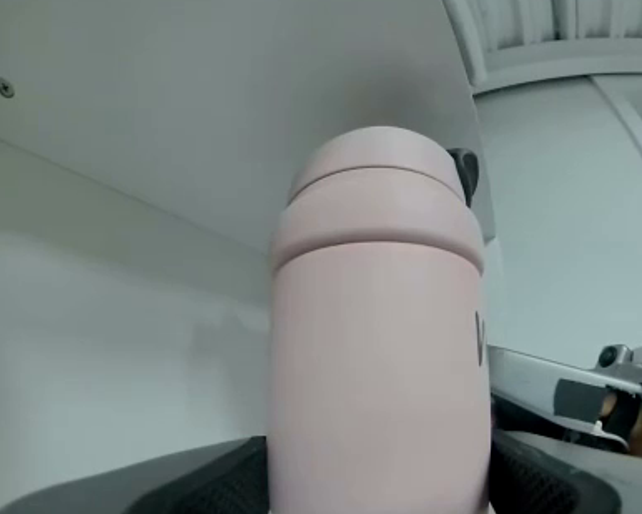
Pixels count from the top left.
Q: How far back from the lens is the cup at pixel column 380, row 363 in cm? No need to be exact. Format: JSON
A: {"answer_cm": 5}
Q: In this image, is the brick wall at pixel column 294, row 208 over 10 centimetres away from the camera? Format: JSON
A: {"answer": null}
